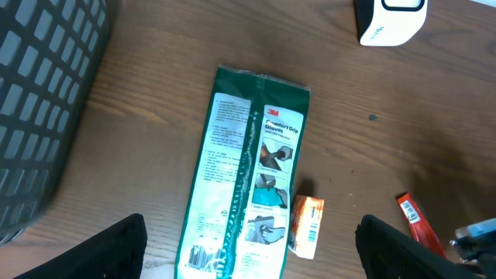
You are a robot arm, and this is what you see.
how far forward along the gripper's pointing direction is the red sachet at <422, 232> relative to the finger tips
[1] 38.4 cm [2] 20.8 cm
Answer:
[2] 20.8 cm
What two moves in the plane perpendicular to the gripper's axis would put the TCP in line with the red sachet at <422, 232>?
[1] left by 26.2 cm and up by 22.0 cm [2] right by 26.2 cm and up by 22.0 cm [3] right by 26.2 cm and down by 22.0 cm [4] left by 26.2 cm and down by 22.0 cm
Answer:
[3] right by 26.2 cm and down by 22.0 cm
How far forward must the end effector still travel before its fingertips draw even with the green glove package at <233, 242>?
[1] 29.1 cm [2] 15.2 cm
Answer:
[2] 15.2 cm
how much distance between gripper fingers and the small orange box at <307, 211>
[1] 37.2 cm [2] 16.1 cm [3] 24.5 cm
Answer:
[3] 24.5 cm
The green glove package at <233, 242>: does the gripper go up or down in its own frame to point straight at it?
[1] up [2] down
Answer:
[2] down
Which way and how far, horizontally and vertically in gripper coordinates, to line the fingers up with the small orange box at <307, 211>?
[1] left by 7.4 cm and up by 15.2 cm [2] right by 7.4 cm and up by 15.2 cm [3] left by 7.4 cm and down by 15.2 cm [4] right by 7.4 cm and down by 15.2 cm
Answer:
[4] right by 7.4 cm and down by 15.2 cm
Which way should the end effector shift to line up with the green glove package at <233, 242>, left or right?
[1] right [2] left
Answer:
[2] left
